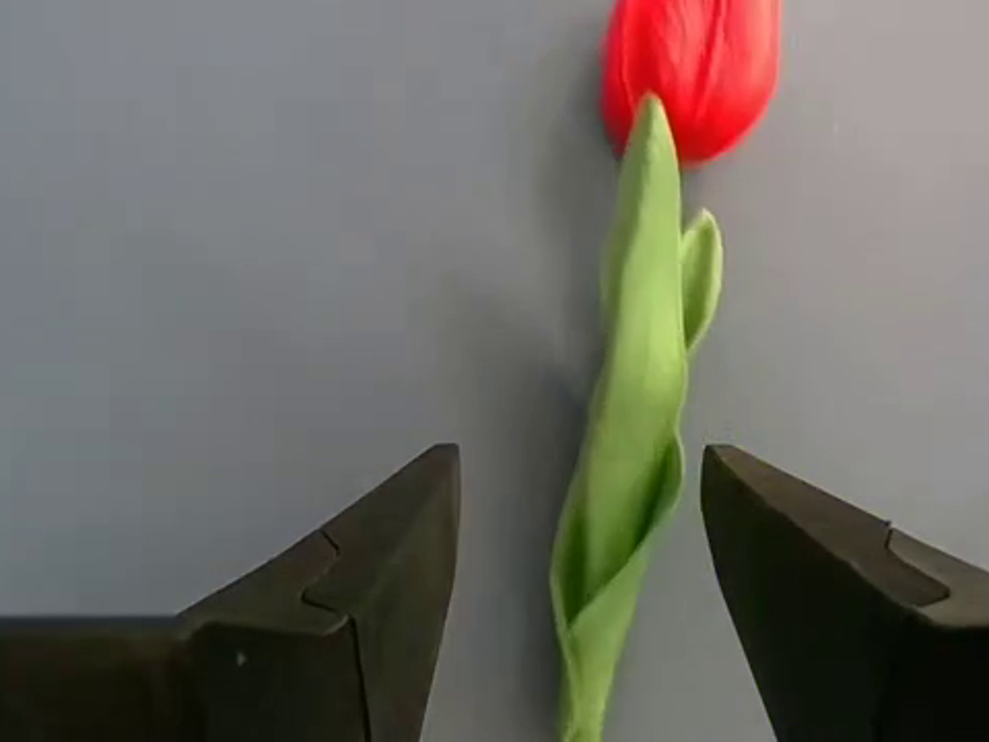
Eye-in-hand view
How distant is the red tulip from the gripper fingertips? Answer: Roughly 3.3 inches
